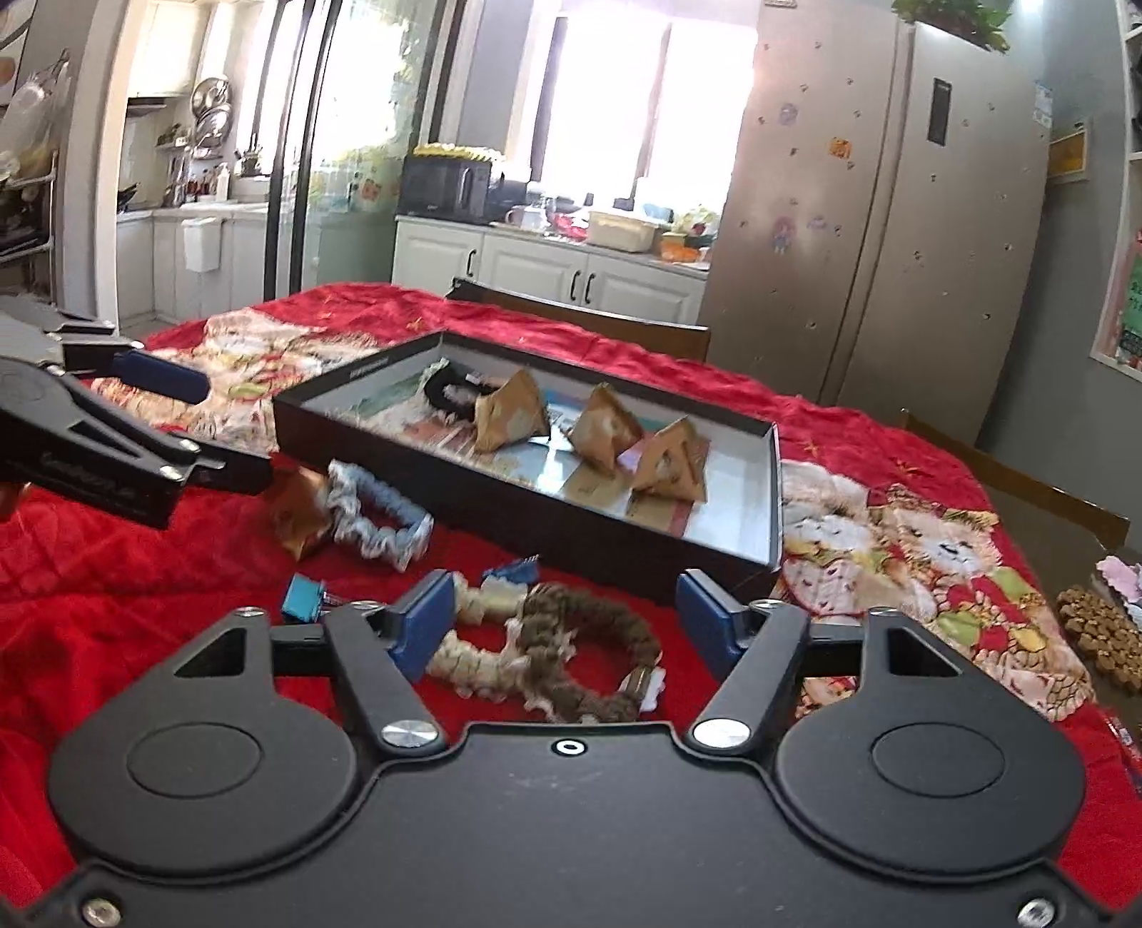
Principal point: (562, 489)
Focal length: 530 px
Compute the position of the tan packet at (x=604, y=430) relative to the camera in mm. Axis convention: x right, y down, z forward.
(25, -13, 358)

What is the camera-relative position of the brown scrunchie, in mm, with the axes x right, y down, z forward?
(-6, 64, 210)

